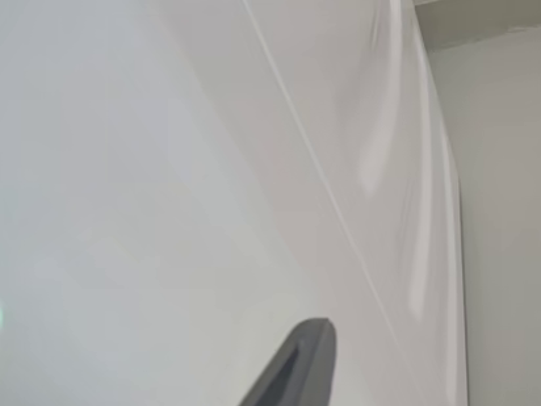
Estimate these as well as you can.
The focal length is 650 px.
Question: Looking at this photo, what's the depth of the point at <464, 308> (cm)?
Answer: about 54.3 centimetres

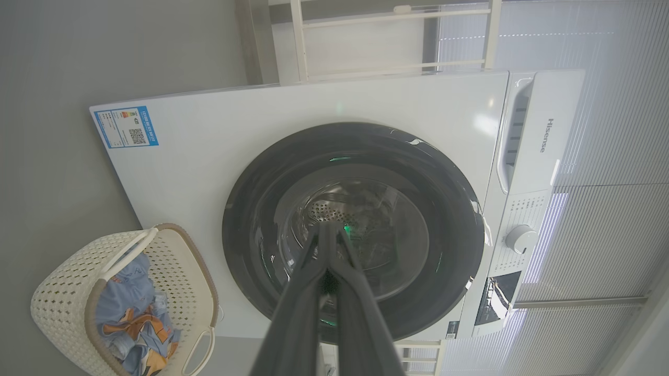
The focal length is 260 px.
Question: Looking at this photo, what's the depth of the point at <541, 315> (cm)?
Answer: about 177.3 centimetres

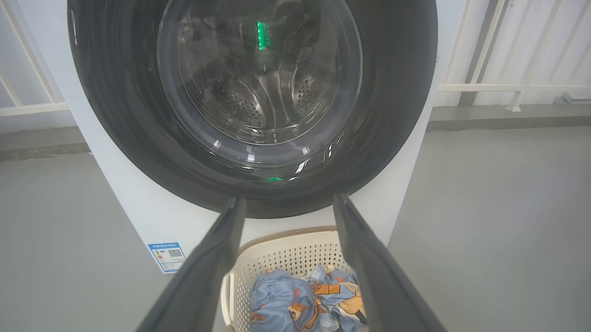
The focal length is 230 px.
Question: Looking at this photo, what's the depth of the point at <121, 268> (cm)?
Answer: about 59.6 centimetres

